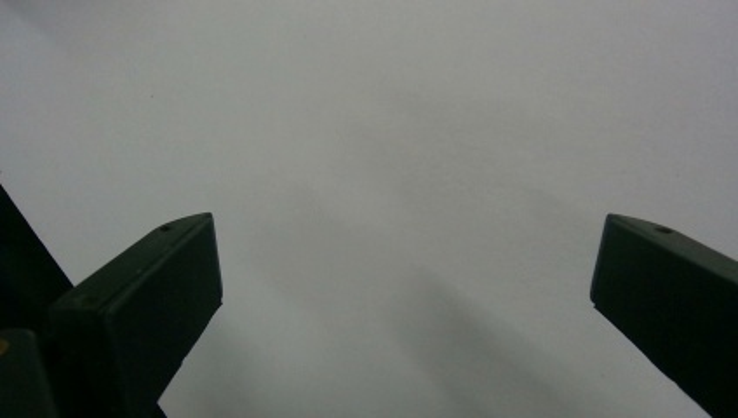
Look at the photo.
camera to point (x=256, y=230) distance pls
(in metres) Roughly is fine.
around 0.17m
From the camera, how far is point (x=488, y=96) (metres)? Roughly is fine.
around 0.19m
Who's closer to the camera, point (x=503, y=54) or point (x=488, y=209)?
point (x=488, y=209)
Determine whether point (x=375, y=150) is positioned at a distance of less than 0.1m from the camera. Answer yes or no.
no
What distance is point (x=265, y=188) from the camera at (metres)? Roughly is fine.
around 0.18m
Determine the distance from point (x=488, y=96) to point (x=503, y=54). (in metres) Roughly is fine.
around 0.03m
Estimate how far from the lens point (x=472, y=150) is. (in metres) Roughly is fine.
around 0.17m
